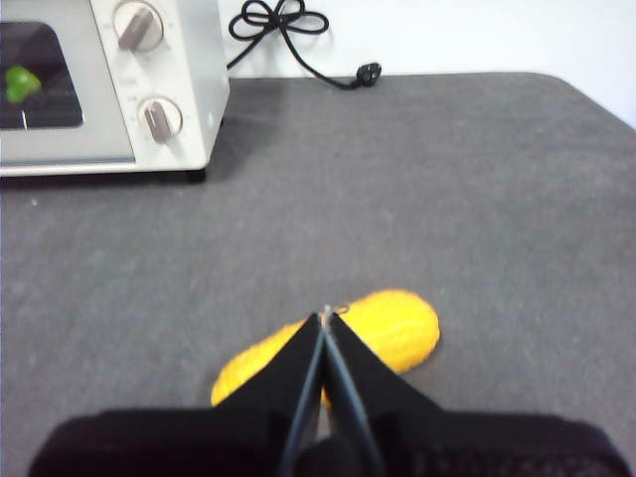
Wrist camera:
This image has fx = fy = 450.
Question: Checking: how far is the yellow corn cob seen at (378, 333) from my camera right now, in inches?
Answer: 9.8

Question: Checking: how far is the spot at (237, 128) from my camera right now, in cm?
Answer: 55.7

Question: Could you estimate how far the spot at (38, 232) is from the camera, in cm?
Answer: 38.3

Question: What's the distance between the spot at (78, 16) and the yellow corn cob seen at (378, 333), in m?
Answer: 0.318

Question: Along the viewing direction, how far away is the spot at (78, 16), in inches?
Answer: 13.2

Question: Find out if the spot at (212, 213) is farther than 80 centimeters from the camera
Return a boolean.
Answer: false

